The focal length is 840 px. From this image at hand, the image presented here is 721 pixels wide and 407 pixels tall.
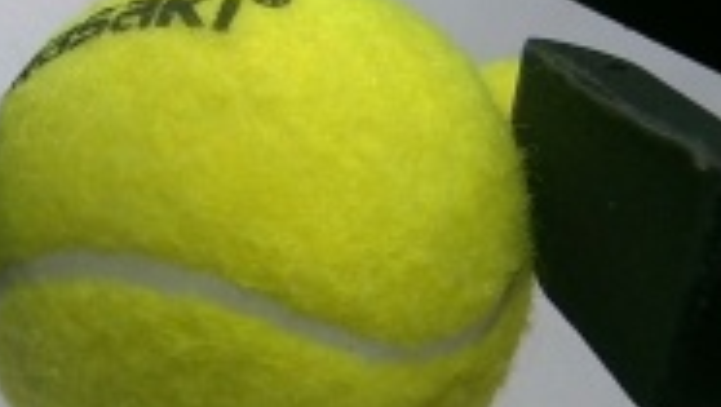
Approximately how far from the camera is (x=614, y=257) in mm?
97

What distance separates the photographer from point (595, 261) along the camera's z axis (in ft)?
0.328

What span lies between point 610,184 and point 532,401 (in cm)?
24.6

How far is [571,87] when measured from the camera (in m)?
0.103

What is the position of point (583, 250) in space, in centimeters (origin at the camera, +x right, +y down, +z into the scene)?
(2.4, 0.5, 10.2)

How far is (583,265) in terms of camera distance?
102 millimetres

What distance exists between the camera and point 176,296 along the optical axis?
7.9cm

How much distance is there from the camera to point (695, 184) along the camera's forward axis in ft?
0.280

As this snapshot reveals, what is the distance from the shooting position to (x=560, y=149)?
4.14 inches

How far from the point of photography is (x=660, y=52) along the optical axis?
0.559 metres

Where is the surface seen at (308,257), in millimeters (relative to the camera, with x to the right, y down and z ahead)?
(-5, 5, 79)

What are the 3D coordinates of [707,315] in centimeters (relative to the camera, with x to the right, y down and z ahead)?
(3.2, 1.0, 8.7)

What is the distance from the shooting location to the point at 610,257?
0.320 feet
